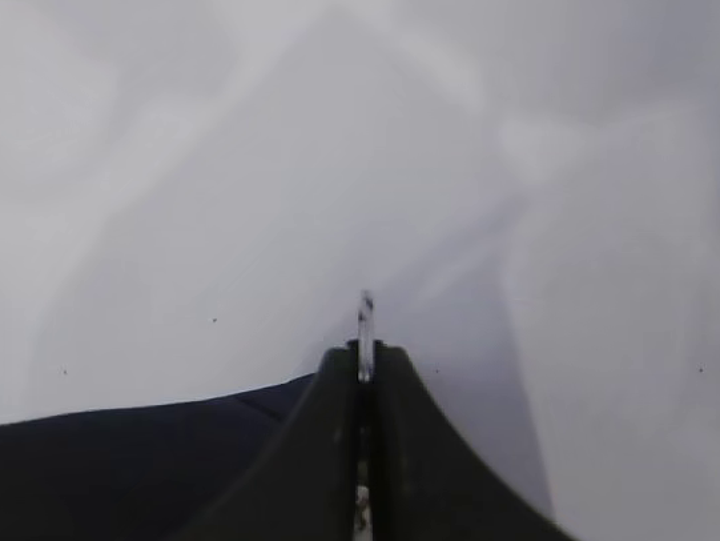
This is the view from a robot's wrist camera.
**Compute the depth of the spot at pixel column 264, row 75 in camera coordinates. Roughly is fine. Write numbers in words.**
Thirty-two centimetres

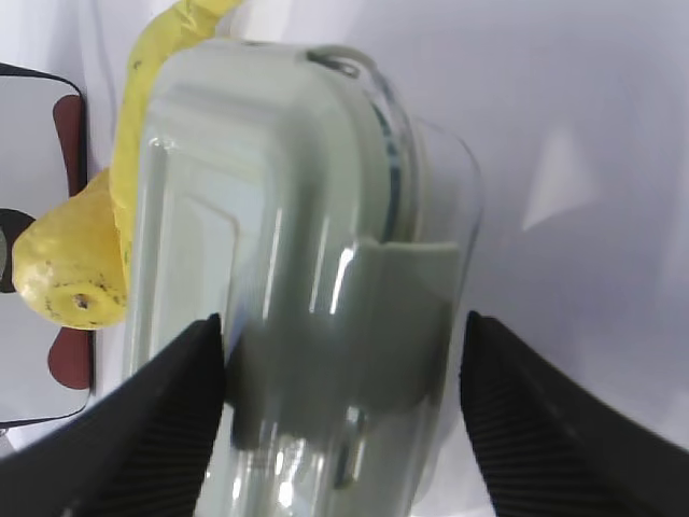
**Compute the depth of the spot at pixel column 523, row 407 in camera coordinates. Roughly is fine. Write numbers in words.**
Nine centimetres

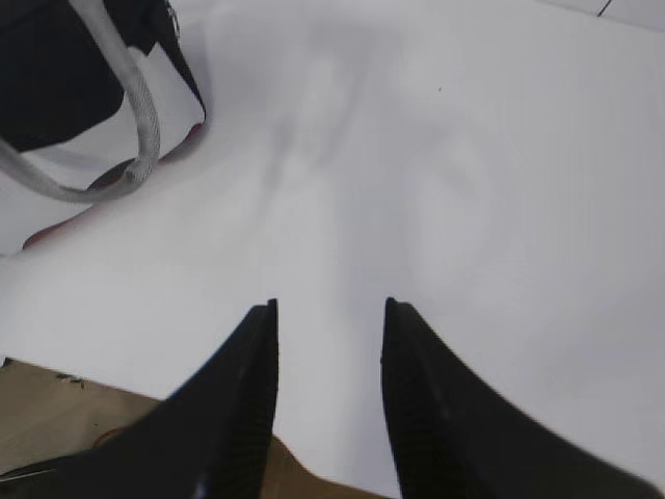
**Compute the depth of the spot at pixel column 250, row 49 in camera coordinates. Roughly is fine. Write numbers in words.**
Fifty-eight centimetres

